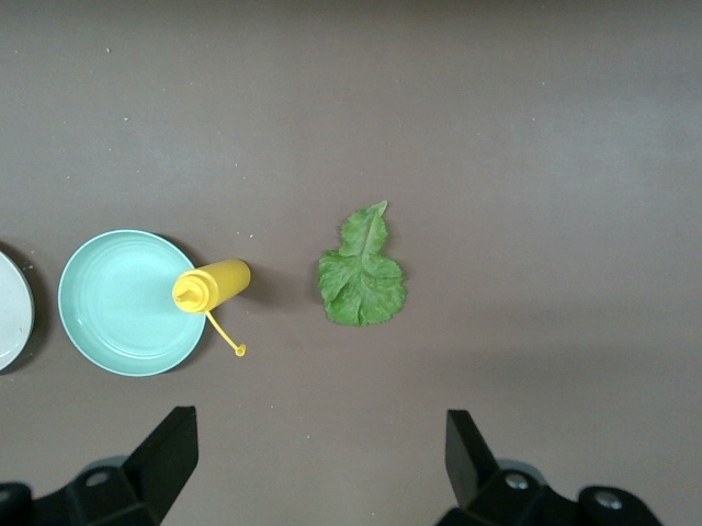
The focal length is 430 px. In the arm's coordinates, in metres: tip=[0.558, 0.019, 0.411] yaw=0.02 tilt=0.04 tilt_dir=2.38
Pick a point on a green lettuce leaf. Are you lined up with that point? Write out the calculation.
Green lettuce leaf: at (362, 287)
Spot straight below the gripper: (350, 282)
Gap right in the image ≈ 0.016 m
Gap up in the image ≈ -0.007 m
Image right, in the arm's axes = (cos(yaw), sin(yaw)) = (cos(0.02), sin(0.02)) = (1.000, 0.020)
Image up, in the arm's axes = (-sin(yaw), cos(yaw)) = (-0.020, 1.000)
Move = gap right · image right + gap up · image up = 0.016 · (1.000, 0.020) + (-0.007) · (-0.020, 1.000) = (0.016, -0.007) m
New position = tip + move = (0.558, 0.019) + (0.016, -0.007) = (0.574, 0.012) m
Distance to move = √(0.016² + (-0.007)²) = 0.017 m
Lined up (within 0.02 m)? 0.017 < 0.02, so yes
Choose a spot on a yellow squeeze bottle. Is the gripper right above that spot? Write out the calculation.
Yellow squeeze bottle: at (201, 289)
Spot straight below the gripper: (350, 282)
Gap right in the image ≈ -0.147 m
Gap up in the image ≈ 0.013 m
Image right, in the arm's axes = (cos(yaw), sin(yaw)) = (cos(0.02), sin(0.02)) = (1.000, 0.020)
Image up, in the arm's axes = (-sin(yaw), cos(yaw)) = (-0.020, 1.000)
Move = gap right · image right + gap up · image up = -0.147 · (1.000, 0.020) + 0.013 · (-0.020, 1.000) = (-0.147, 0.010) m
New position = tip + move = (0.558, 0.019) + (-0.147, 0.010) = (0.411, 0.029) m
Distance to move = √((-0.147)² + 0.010²) = 0.147 m
Lined up (within 0.02 m)? 0.147 ≥ 0.02, so no
